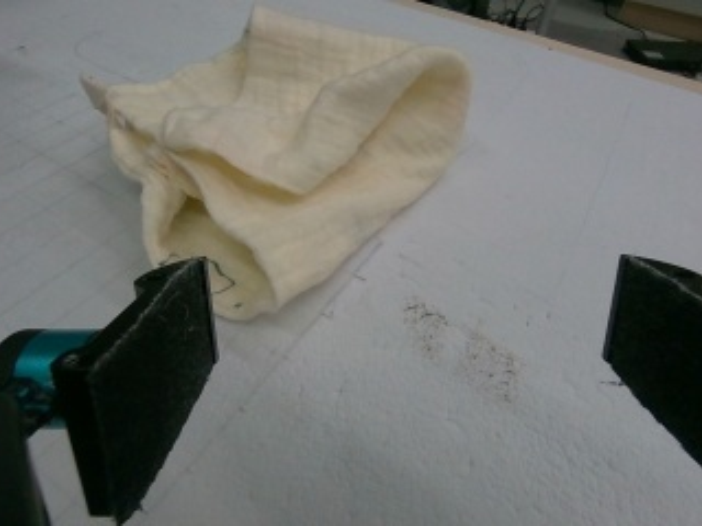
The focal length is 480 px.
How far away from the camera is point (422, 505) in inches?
5.59

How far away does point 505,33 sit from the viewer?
384 mm

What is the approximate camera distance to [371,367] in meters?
0.173

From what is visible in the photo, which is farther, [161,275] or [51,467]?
[51,467]

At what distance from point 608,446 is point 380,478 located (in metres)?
0.078

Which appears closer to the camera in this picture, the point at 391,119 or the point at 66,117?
the point at 391,119

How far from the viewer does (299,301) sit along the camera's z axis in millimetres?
191

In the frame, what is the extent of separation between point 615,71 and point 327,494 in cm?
35.9

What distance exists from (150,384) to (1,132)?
0.848 ft

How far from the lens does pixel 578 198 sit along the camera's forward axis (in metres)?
0.245

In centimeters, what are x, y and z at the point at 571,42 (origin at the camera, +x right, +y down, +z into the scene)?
(93.4, -93.4, 198.8)

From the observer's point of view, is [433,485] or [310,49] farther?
[310,49]

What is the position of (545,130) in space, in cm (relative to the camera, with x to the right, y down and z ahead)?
(11.8, -8.1, 28.7)

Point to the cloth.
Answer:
(290, 141)

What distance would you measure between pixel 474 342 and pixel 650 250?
0.108 metres

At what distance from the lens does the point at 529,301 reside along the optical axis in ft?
0.646

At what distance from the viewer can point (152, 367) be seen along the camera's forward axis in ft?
0.246

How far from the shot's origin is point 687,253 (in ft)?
0.726
